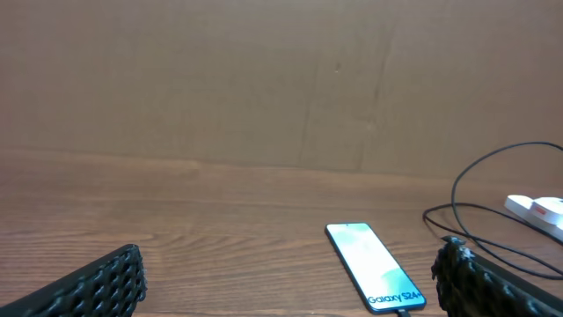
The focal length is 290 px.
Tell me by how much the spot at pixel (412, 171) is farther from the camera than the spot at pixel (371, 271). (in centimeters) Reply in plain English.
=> 33.6 cm behind.
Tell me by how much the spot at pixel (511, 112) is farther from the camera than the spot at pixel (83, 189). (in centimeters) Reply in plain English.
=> 21.2 cm behind.
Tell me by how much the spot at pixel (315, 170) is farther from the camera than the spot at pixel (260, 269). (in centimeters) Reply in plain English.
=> 30.5 cm behind.
